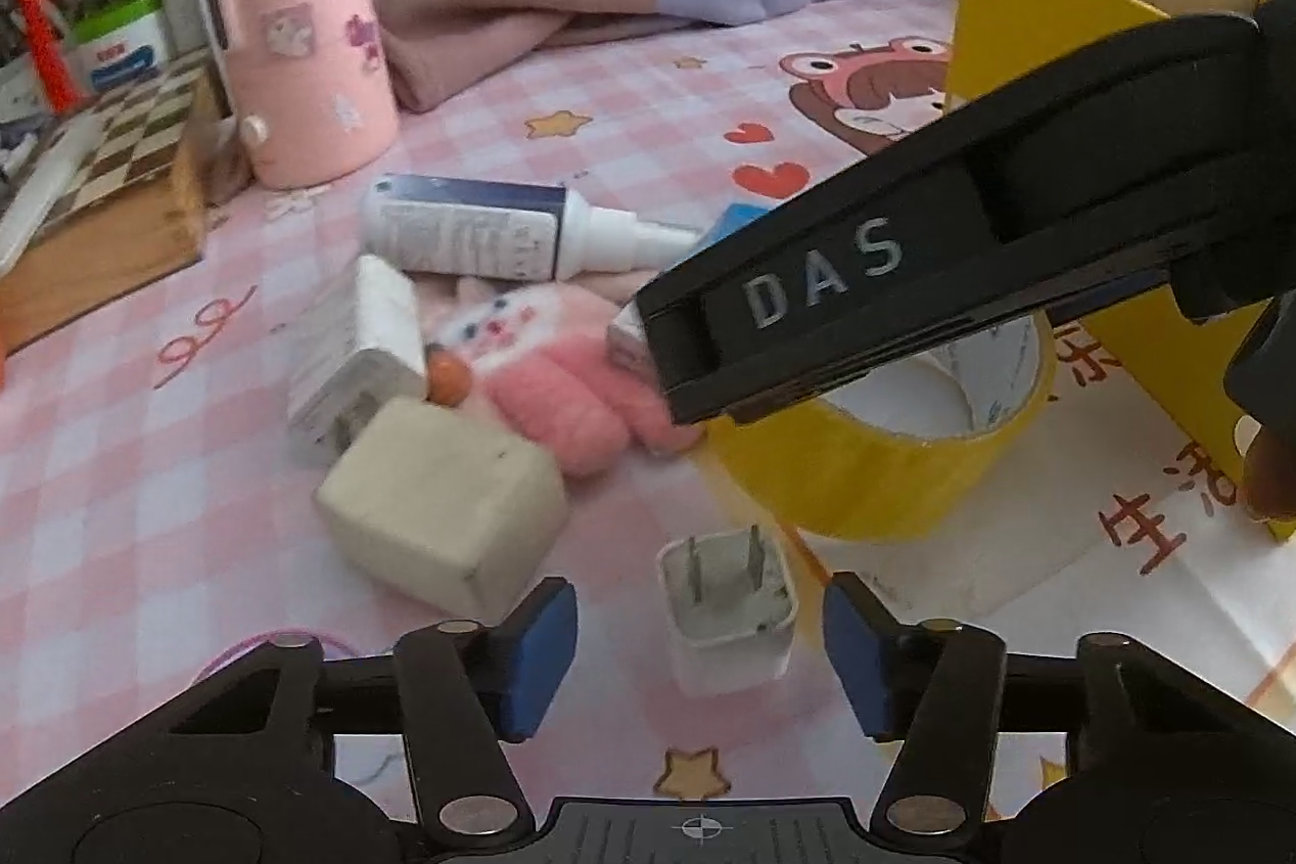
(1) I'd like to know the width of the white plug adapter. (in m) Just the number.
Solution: 0.03
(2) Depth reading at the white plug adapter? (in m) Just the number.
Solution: 0.15
